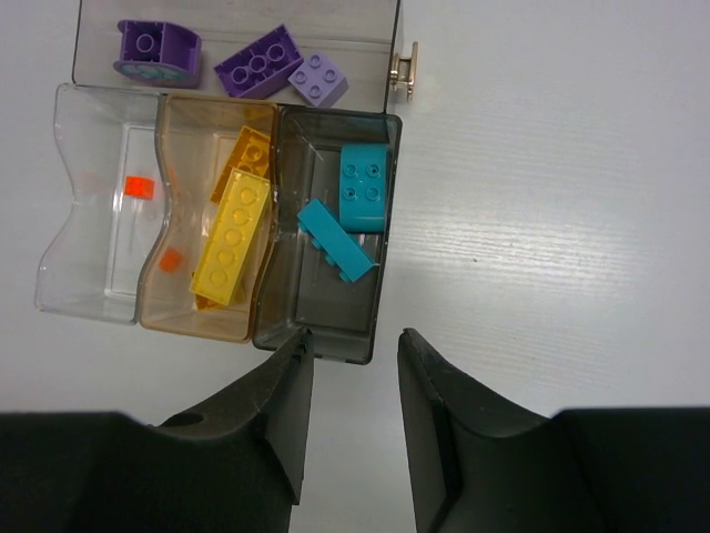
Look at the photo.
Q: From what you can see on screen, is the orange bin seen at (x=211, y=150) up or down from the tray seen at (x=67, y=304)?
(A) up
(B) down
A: (A) up
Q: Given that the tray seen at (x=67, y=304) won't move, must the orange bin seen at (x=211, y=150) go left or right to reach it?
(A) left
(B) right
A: (A) left
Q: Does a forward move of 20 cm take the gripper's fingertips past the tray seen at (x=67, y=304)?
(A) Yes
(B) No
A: (A) Yes
